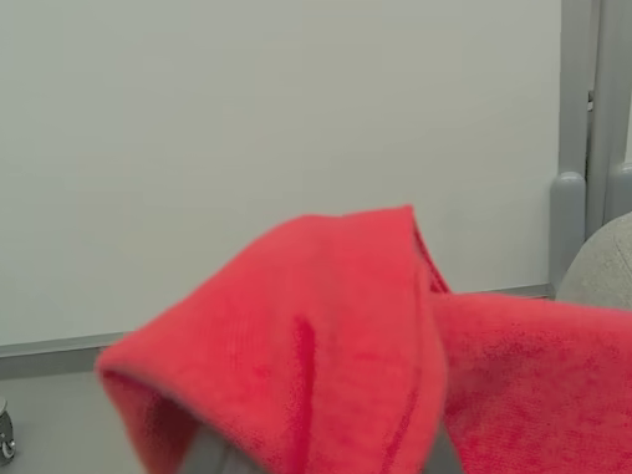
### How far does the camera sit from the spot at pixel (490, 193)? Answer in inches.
28.7 in

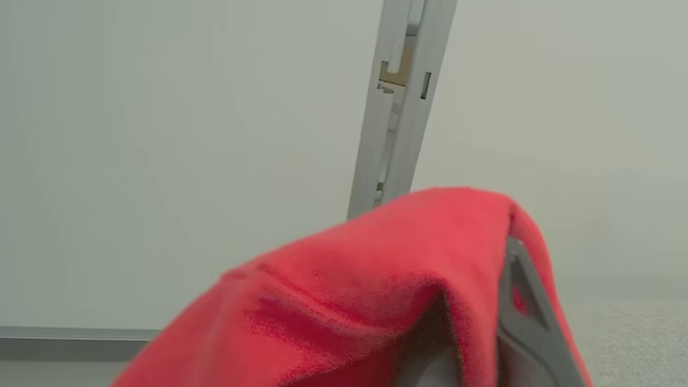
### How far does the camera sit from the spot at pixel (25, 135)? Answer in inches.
25.9 in

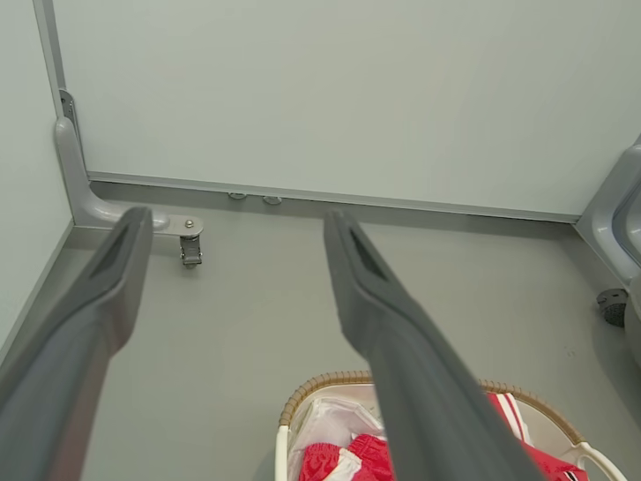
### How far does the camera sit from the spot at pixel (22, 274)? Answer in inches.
19.0 in

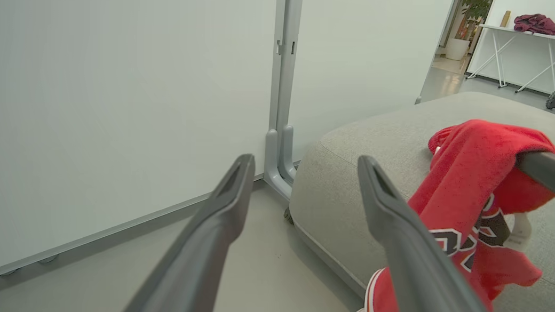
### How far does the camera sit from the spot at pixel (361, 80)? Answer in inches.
39.0 in

